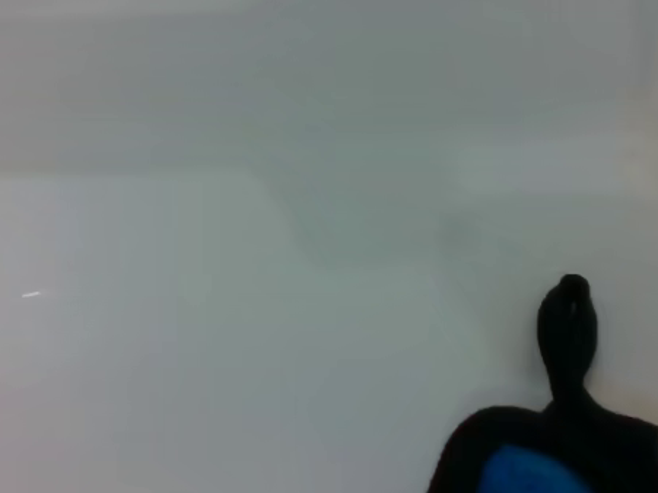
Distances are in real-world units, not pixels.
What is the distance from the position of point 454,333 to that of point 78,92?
5.04 inches

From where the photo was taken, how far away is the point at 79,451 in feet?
0.636

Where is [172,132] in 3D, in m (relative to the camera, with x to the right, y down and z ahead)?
(-0.043, -0.032, 0.245)

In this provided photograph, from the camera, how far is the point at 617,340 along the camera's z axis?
209 mm

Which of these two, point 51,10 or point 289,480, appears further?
point 51,10

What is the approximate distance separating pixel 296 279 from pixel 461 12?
10.8 cm

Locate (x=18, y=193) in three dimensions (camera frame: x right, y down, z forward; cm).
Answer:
(-8.1, -1.4, 23.4)

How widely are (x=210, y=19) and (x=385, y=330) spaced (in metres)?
0.119

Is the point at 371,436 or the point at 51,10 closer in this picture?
the point at 371,436

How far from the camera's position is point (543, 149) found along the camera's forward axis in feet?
0.790

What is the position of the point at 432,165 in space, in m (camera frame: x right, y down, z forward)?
(0.028, -0.022, 0.238)

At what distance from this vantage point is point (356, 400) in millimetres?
199

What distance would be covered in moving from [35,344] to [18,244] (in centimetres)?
3.0

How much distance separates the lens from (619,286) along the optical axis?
0.712 ft

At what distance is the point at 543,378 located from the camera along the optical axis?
20.3 centimetres

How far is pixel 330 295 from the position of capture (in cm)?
21.5

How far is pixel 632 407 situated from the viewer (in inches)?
7.81

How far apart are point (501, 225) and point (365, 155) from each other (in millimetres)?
42

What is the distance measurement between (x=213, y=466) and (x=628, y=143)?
0.459ft

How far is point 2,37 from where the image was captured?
0.876 feet
